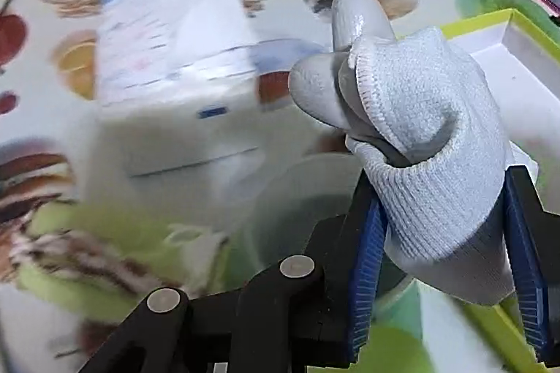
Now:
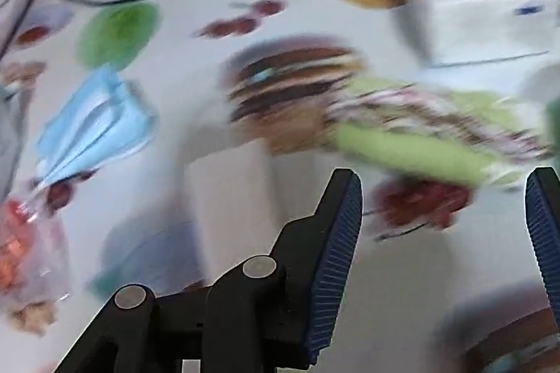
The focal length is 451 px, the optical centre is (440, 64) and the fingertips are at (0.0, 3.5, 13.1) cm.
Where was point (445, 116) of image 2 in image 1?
[98, 268]
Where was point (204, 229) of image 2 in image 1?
out of view
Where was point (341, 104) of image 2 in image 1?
[19, 249]
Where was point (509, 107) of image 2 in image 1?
[180, 245]
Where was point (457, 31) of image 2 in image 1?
[146, 139]
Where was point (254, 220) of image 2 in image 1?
out of view
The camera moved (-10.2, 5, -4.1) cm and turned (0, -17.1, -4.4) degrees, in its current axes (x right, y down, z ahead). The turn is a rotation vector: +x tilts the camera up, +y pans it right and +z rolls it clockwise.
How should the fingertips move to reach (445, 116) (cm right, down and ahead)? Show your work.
Same point in image 1: (98, 268)
Lens distortion: too large to triangulate
Depth ≈ 20.8 cm
Right of the camera = (x − centre x) × depth / focal length = (445 − 440) × 20.8 / 451 = 0.2 cm
Down from the camera = (y − centre y) × depth / focal length = (116 − 64) × 20.8 / 451 = 2.4 cm
Offset = (right, down, depth) − fingertips = (0.2, 2.4, 20.8) − (0.0, 3.5, 13.1) = (0.2, -1.1, 7.7) cm
Is that point where the fingertips would close? no
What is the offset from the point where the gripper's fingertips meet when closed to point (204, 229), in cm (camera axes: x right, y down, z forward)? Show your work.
Same point in image 1: out of view, so can't triangulate
Depth ≈ 17.8 cm
Right of the camera ≈ -11.0 cm
Down from the camera ≈ 7.6 cm
Offset = (right, down, depth) − fingertips = (-11.0, 7.6, 17.8) − (0.0, 3.5, 13.1) = (-11.0, 4.1, 4.7) cm
Is that point where the fingertips would close? no
